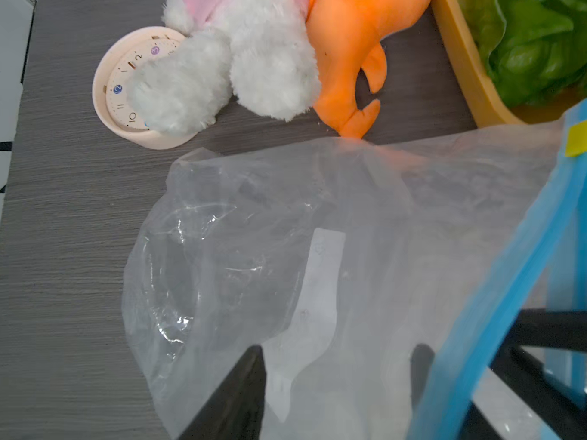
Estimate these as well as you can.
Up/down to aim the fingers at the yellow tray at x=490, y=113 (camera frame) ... up
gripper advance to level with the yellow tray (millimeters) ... 183
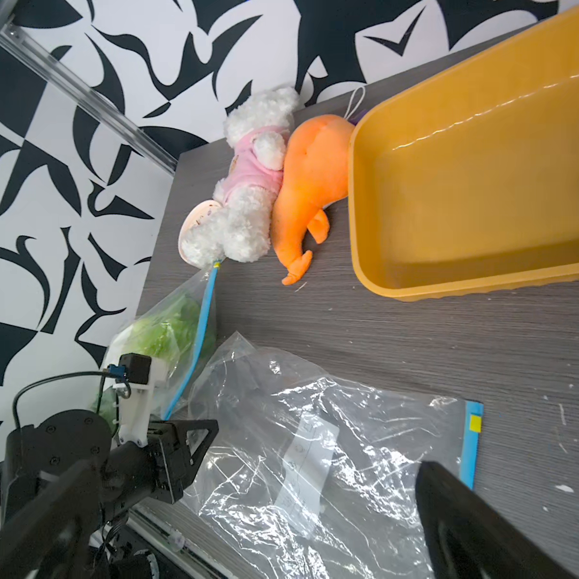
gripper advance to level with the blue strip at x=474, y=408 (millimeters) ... 179
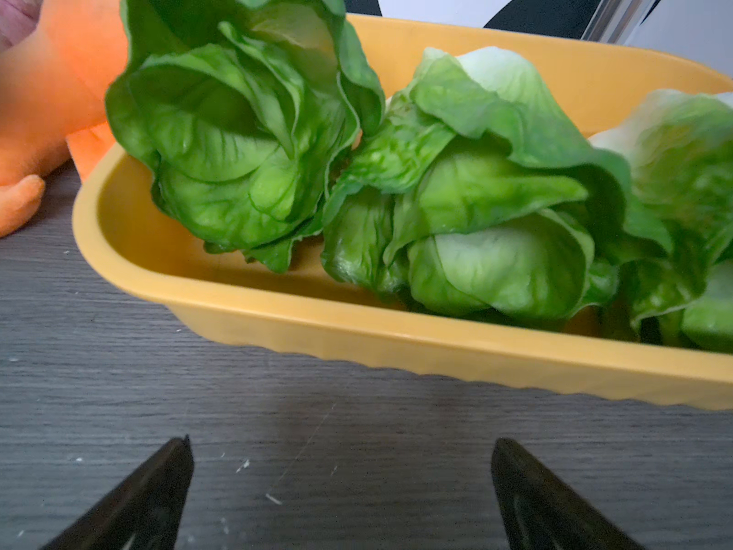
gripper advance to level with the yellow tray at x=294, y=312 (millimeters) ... 19
